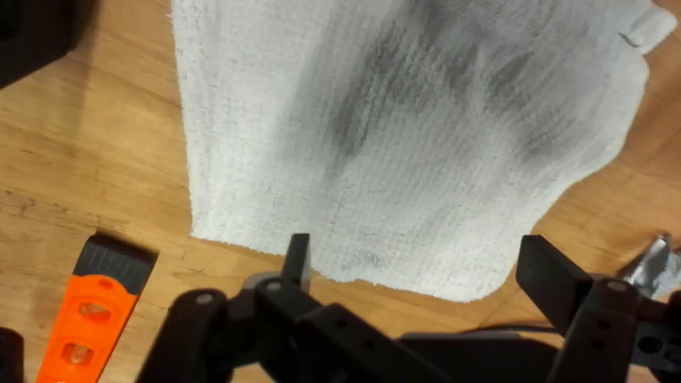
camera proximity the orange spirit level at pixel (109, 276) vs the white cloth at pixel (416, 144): the white cloth
